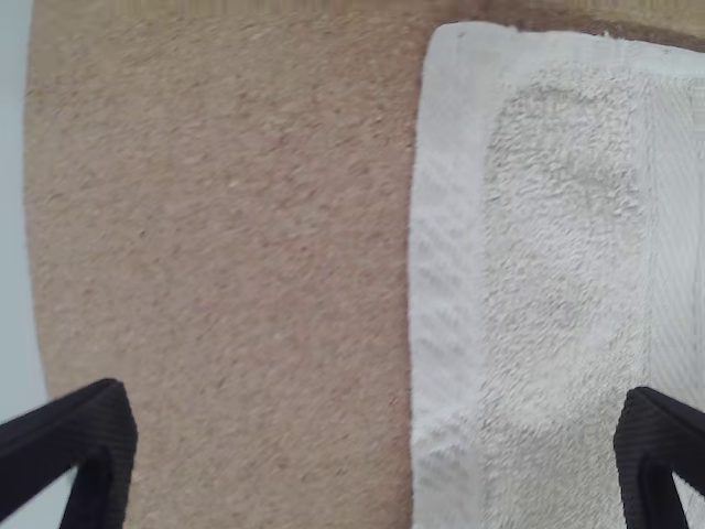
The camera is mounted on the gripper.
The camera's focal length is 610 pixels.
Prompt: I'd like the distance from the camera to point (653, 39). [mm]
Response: 145 mm

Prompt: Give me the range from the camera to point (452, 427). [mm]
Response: 157 mm

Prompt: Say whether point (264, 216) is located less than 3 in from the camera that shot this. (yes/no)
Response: no

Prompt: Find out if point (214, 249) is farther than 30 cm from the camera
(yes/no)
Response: no

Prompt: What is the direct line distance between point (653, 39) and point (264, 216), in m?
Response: 0.119 m

